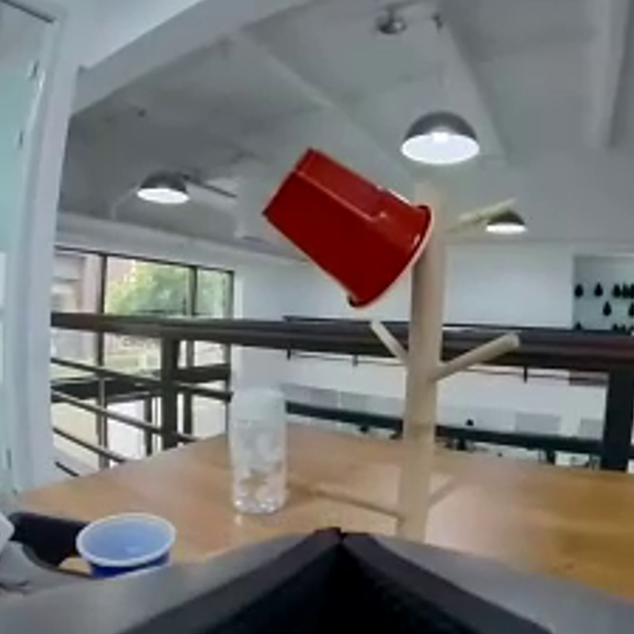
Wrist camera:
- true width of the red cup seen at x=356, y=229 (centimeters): 5.1
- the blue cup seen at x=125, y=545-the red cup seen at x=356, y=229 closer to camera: red cup
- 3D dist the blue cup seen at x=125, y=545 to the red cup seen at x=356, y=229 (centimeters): 30.0
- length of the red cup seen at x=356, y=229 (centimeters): 7.7
